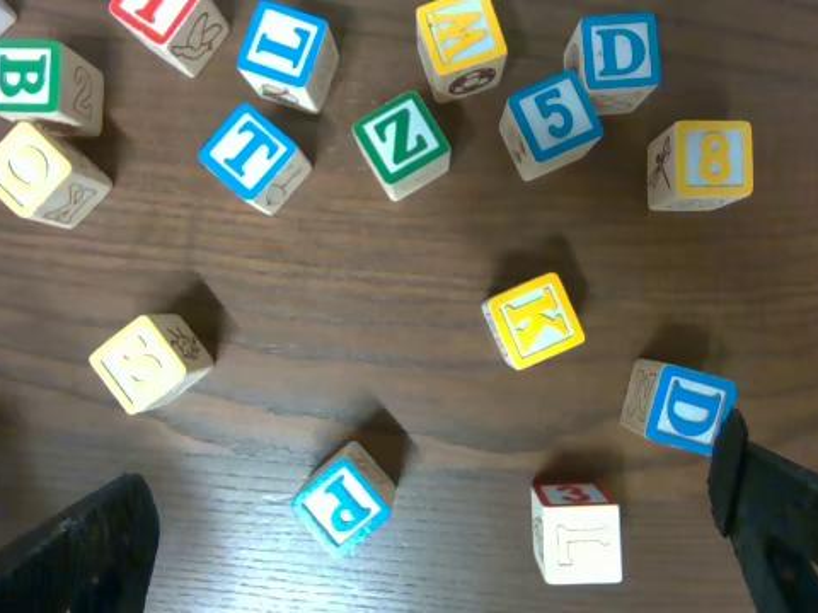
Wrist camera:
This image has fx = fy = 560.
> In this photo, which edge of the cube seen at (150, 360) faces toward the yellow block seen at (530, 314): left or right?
right
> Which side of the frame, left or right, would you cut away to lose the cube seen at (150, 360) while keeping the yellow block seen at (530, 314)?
left
